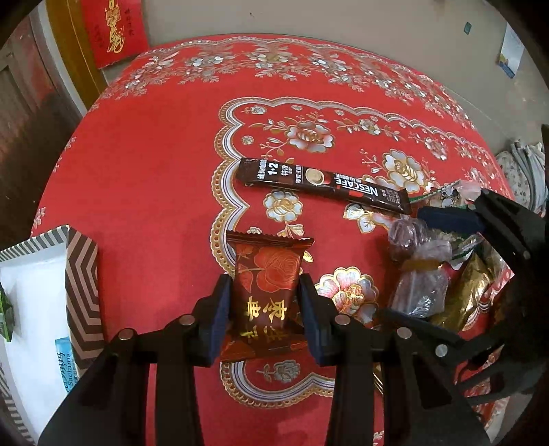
Input: Depth estimate for the surface at x=116, y=188, please.
Output: 153 millimetres
Input: What is the Euclidean distance between the surface at x=126, y=294 and the surface at x=252, y=56?
Output: 360 millimetres
Input: How far away does the surface at x=96, y=192 sit from the point where this was shot?
Output: 150 millimetres
Input: I'd like the distance from the camera to the surface at x=252, y=56.
Output: 263 millimetres
Input: Is it the case that the surface at x=172, y=211 lies farther from the camera than the surface at x=325, y=137? Reply YES or NO.
Output: NO
Input: How far into the scene is the surface at x=436, y=176, counting from the camera?
Output: 187 millimetres
Input: Find the distance between the surface at x=126, y=294 and the camera.
Output: 120 millimetres
Input: Not the pixel distance, the real one: how far is the surface at x=436, y=176 from the surface at x=96, y=192?
Output: 367 millimetres
